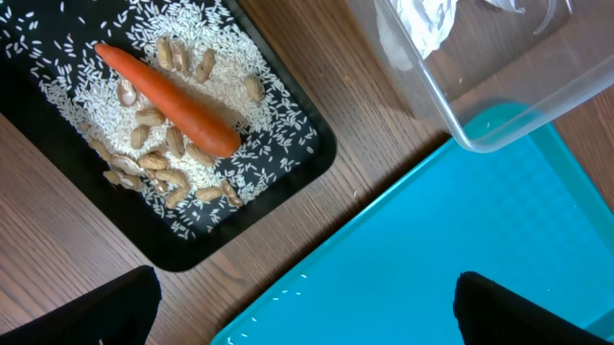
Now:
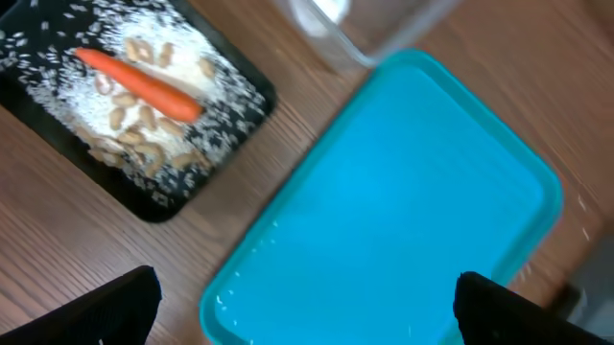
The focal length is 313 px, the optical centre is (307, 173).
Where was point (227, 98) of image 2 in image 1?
[273, 128]
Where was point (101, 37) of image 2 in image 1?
[130, 31]
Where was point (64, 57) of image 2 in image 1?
[84, 50]
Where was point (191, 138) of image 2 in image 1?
[223, 170]
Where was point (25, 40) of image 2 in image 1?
[38, 23]
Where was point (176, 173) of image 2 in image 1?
[200, 206]
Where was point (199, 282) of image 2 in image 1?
[211, 318]
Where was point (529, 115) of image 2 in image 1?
out of view
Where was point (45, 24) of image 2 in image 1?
[63, 5]
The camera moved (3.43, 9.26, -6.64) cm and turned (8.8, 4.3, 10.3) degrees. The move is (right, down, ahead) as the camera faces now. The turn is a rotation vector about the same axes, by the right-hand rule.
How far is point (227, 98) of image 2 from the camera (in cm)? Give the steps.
Same point in image 1: (273, 128)
Lens distortion: small
Without the rotation = (273, 128) rotated by (-8.8, -4.3, -10.3) degrees = (246, 185)
Parallax in y = 185 - 98 = 87 px
Pixels from centre = 185 - 173 = 12 px
Depth = (focal length * move down - pixels from centre * move ahead) / parallax = (313 * 9.26 - 12 * (-6.64)) / 87 = (2898.38 - (-79.68)) / 87 = 2978.06 / 87 = 34.2 cm
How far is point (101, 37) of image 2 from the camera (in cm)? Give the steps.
Same point in image 1: (130, 31)
Lens distortion: small
Without the rotation = (130, 31) rotated by (-8.8, -4.3, -10.3) degrees = (89, 115)
Parallax in y = 115 - 37 = 78 px
Pixels from centre = 115 - 173 = -58 px
Depth = (focal length * move down - pixels from centre * move ahead) / parallax = (313 * 9.26 - (-58) * (-6.64)) / 78 = (2898.38 - 385.12) / 78 = 2513.26 / 78 = 32.2 cm
